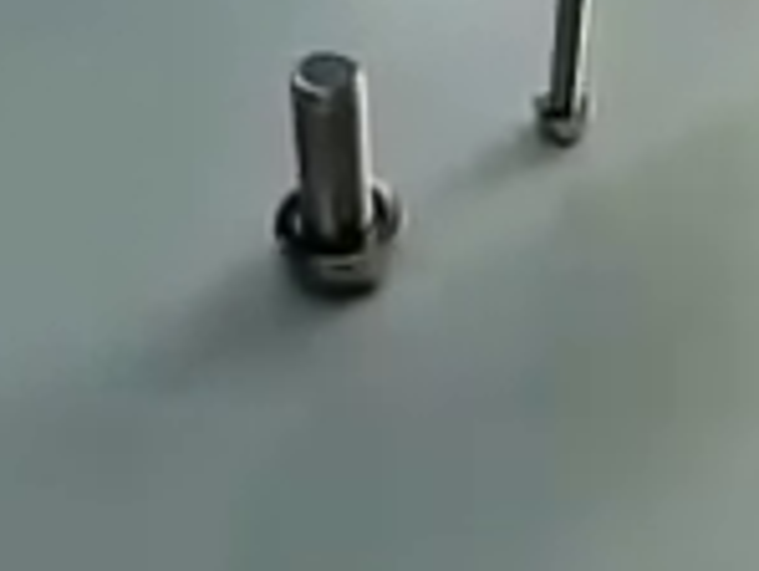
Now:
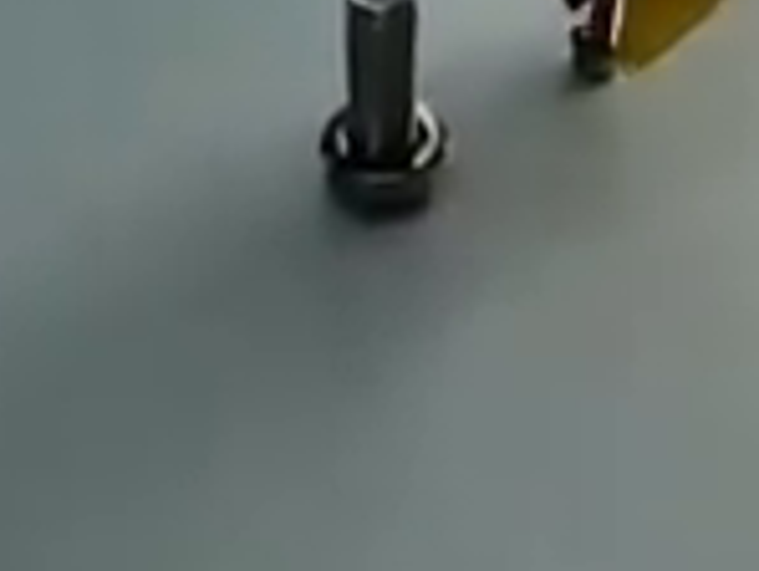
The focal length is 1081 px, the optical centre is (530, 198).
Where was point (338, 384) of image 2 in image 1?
[303, 471]
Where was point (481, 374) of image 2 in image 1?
[447, 457]
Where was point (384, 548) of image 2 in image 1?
out of view
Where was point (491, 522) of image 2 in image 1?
out of view
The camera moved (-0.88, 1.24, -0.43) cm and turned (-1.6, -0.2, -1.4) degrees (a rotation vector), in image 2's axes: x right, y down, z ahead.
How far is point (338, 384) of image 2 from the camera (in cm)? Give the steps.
Match in image 1: (303, 471)
Lens distortion: too large to triangulate
Depth ~ 26.0 cm
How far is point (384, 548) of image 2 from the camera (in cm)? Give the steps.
Match in image 1: out of view, so can't triangulate
Depth ~ 22.9 cm
